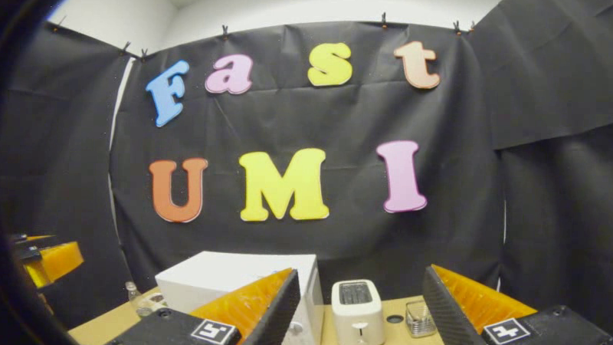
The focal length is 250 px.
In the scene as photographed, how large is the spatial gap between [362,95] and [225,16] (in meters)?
1.170

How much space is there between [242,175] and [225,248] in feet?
1.171

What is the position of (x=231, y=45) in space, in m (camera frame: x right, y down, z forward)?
(-0.407, -0.701, 1.037)

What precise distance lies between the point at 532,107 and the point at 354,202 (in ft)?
2.646

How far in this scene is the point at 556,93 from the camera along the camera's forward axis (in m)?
0.441

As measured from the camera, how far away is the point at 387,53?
0.955 meters

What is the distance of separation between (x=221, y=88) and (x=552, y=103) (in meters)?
1.323

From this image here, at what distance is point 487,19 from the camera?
702 millimetres

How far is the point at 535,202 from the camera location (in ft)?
1.898

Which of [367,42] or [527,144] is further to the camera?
[367,42]

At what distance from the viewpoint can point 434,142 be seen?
865 mm

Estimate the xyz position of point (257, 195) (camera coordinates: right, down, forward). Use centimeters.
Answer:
(-20.2, 10.2, 97.9)

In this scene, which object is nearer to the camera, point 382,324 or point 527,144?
point 382,324

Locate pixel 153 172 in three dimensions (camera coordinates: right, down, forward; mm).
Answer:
(-703, -4, 967)

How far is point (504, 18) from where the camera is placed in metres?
0.589

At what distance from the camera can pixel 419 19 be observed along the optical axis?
981 mm

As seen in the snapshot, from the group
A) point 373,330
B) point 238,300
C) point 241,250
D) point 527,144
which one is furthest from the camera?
point 241,250

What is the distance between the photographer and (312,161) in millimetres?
968

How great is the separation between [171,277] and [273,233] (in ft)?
1.562

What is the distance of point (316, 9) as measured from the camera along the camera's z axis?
1109 mm

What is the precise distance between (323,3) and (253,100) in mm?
816

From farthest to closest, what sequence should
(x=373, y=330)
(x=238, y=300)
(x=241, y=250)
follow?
(x=241, y=250) > (x=373, y=330) > (x=238, y=300)

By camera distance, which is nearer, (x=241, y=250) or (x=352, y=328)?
(x=352, y=328)
